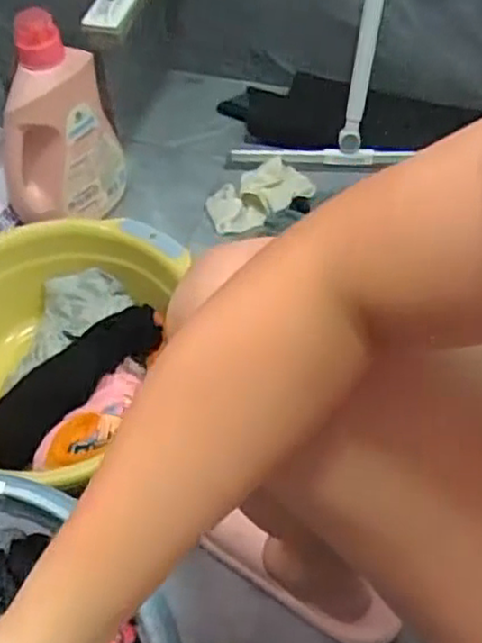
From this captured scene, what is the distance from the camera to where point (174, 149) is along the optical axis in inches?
49.42

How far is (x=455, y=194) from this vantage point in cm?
28.3

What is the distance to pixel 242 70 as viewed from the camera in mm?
1373

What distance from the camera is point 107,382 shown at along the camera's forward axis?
0.84 m

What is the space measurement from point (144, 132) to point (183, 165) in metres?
0.11

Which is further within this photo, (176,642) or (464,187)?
(176,642)

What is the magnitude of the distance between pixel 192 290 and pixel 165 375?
14.7cm

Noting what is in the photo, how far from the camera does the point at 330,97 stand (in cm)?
132.6

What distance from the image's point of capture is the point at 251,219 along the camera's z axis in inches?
43.70

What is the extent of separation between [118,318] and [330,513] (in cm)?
52.1

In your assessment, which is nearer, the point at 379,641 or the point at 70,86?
the point at 379,641

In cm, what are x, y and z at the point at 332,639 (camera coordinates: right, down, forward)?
(9.5, 32.8, 71.8)

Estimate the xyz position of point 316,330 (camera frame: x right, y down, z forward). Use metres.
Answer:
(0.034, 0.004, 0.311)

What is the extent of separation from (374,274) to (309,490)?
0.547ft

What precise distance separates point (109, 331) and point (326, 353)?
0.60 meters

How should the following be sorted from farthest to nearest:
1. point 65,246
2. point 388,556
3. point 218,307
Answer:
point 65,246
point 388,556
point 218,307

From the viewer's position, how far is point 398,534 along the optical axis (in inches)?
16.19

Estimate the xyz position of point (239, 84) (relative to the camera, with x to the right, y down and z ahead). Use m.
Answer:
(-0.004, -0.468, 1.354)

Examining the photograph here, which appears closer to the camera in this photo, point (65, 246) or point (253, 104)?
point (65, 246)

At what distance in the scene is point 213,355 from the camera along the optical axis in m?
0.32

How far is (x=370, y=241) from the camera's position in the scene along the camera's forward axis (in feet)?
0.98

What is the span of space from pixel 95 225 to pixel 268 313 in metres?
0.64

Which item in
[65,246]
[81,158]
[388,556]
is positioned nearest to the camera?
[388,556]
